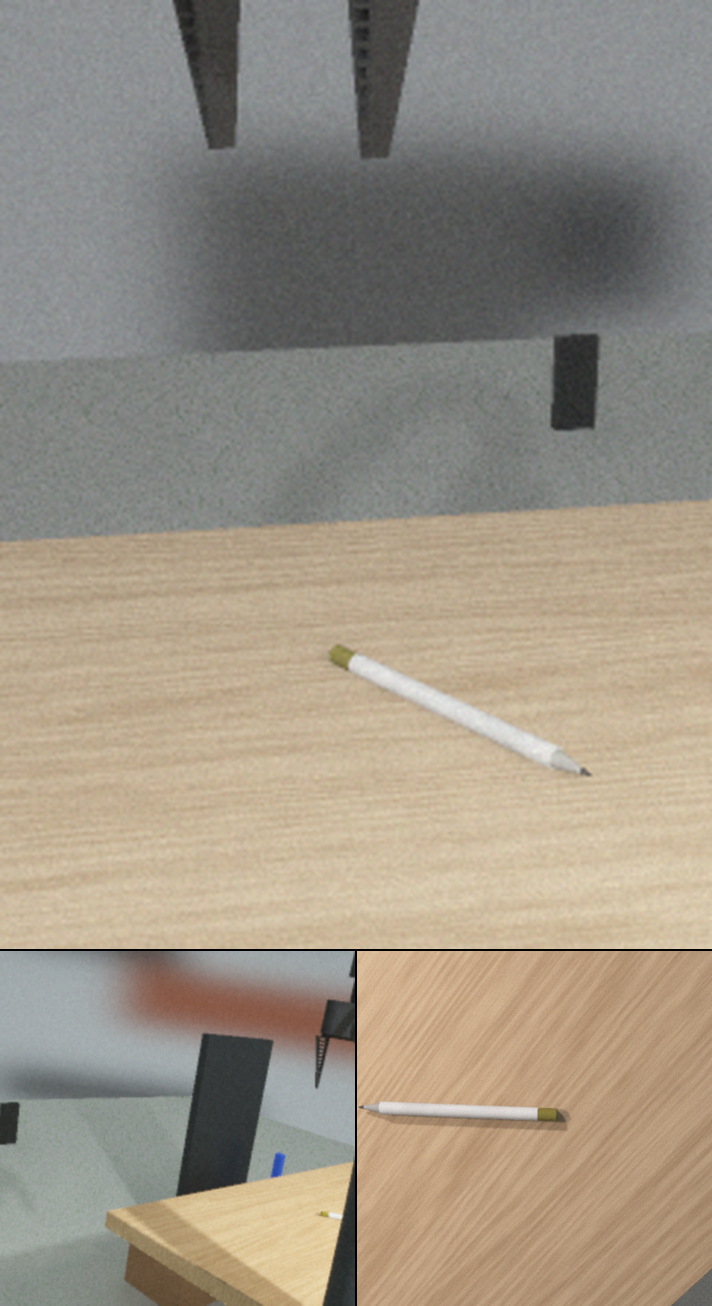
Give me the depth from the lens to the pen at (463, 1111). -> ~13.2 inches.
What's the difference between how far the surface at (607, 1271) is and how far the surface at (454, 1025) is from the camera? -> ~2.0 inches.
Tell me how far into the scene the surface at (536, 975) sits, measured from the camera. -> ~12.4 inches.
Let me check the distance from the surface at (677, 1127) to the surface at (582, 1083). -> ~3.1 inches.
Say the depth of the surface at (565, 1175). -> ~14.0 inches.
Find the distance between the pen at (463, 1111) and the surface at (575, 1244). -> ~5.6 inches.
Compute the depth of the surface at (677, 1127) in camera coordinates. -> ~13.4 inches.
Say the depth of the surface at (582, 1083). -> ~13.2 inches.
